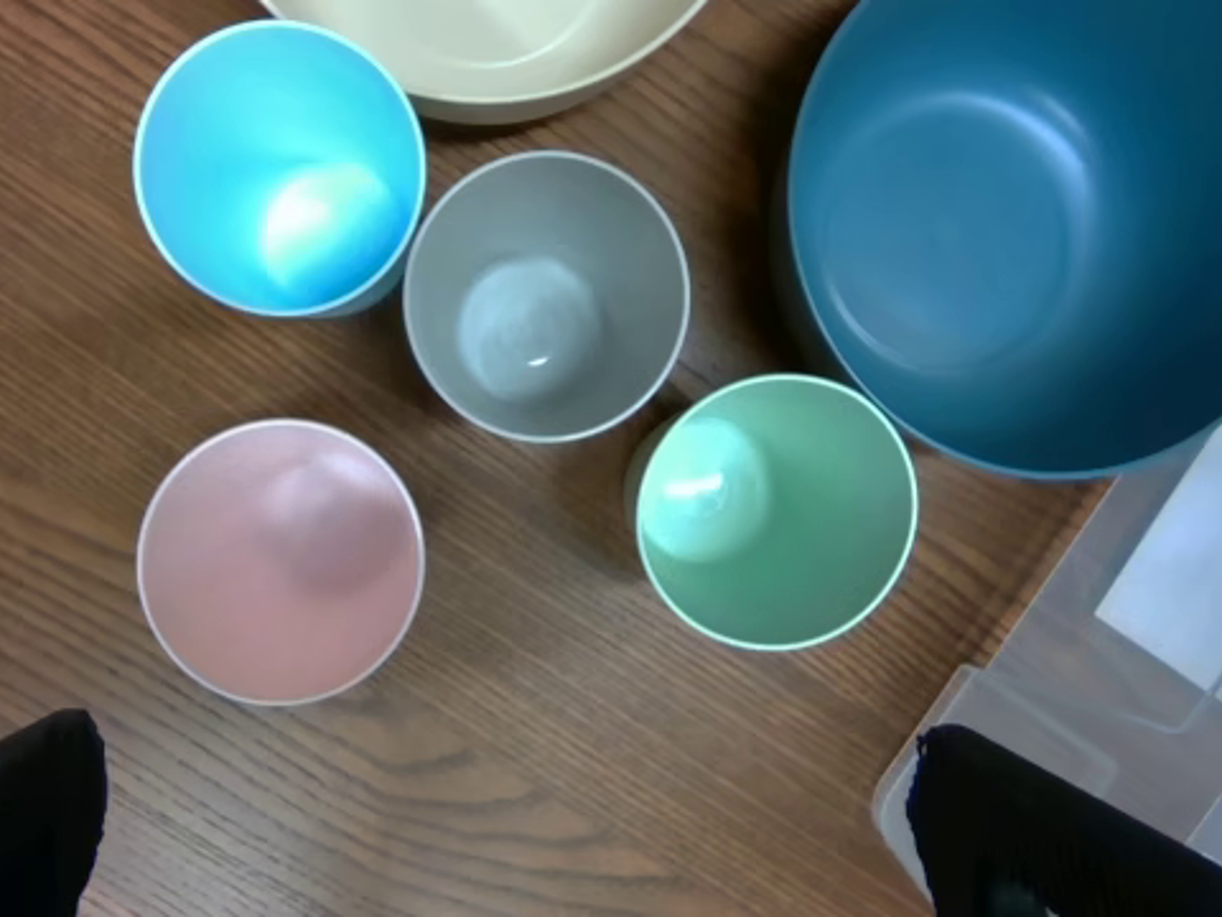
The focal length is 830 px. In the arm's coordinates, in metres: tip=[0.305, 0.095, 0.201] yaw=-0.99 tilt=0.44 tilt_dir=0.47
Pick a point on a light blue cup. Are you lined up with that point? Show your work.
Light blue cup: at (276, 151)
Going straight down, the gripper lands at: (483, 540)
Error right in the image ~ -0.072 m
Error up in the image ~ 0.133 m
Image right, in the arm's axes = (cos(yaw), sin(yaw)) = (cos(-0.99), sin(-0.99)) = (0.549, -0.836)
Image up, in the arm's axes = (-sin(yaw), cos(yaw)) = (0.836, 0.549)
Move = error right * image right + error up * image up = -0.072 * (0.549, -0.836) + 0.133 * (0.836, 0.549) = (0.072, 0.133) m
Target = tip + move = (0.305, 0.095) + (0.072, 0.133) = (0.377, 0.228) m
Length of the move = sqrt(0.072**2 + 0.133**2) = 0.151 m
Lined up (within 0.02 m)? 0.151 >= 0.02, so no
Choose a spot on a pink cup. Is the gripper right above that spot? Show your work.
Pink cup: at (283, 559)
Going straight down, the gripper lands at: (483, 540)
Error right in the image ~ -0.071 m
Error up in the image ~ -0.006 m
Image right, in the arm's axes = (cos(yaw), sin(yaw)) = (cos(-0.99), sin(-0.99)) = (0.549, -0.836)
Image up, in the arm's axes = (-sin(yaw), cos(yaw)) = (0.836, 0.549)
Move = error right * image right + error up * image up = -0.071 * (0.549, -0.836) + (-0.006) * (0.836, 0.549) = (-0.044, 0.056) m
Target = tip + move = (0.305, 0.095) + (-0.044, 0.056) = (0.261, 0.151) m
Length of the move = sqrt((-0.044)**2 + 0.056**2) = 0.071 m
Lined up (within 0.02 m)? 0.071 >= 0.02, so no
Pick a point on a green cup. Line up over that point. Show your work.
Green cup: at (775, 485)
Going straight down, the gripper lands at: (483, 540)
Error right in the image ~ 0.106 m
Error up in the image ~ 0.021 m
Image right, in the arm's axes = (cos(yaw), sin(yaw)) = (cos(-0.99), sin(-0.99)) = (0.549, -0.836)
Image up, in the arm's axes = (-sin(yaw), cos(yaw)) = (0.836, 0.549)
Move = error right * image right + error up * image up = 0.106 * (0.549, -0.836) + 0.021 * (0.836, 0.549) = (0.076, -0.077) m
Target = tip + move = (0.305, 0.095) + (0.076, -0.077) = (0.381, 0.018) m
Length of the move = sqrt(0.076**2 + (-0.077)**2) = 0.108 m
Lined up before moving (within 0.02 m)? 0.108 >= 0.02, so no
